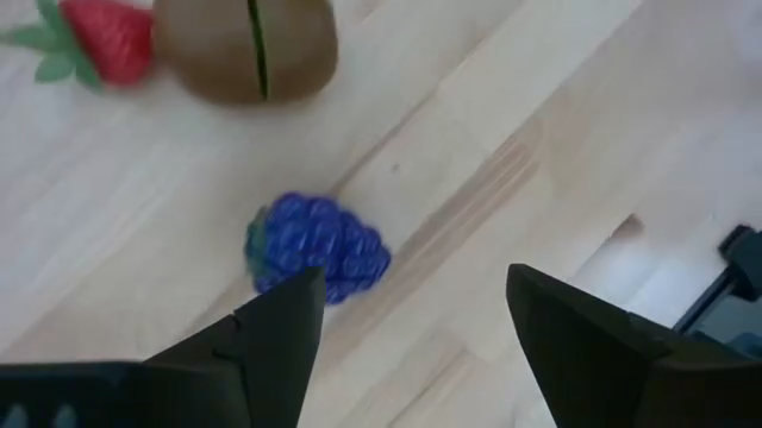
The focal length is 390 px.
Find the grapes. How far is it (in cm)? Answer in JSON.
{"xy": [317, 247], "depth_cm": 14.9}
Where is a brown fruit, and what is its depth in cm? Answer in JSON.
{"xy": [243, 48], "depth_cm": 13.0}
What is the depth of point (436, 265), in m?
0.206
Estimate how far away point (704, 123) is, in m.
0.237
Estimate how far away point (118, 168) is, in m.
0.163
